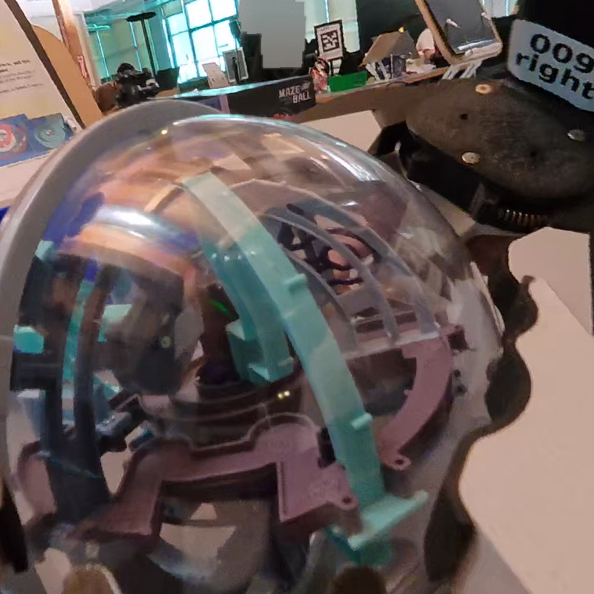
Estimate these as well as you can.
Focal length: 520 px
(1) In this picture, how far from the camera is the point at (213, 572)? Use centimeters. Tell me briefly.
Solution: I'd estimate 10.7 centimeters.
(2) From this vantage point, how far off is the point at (391, 353)? Use centimeters. Tell me briefly.
Solution: That's 12.4 centimeters.
(3) Going by depth from the camera, is the point at (284, 179) the nearer one relative to the point at (518, 156)?
Solution: yep
(4) 9 centimeters — is the point at (107, 120) closer than that to the camera?
Solution: nope
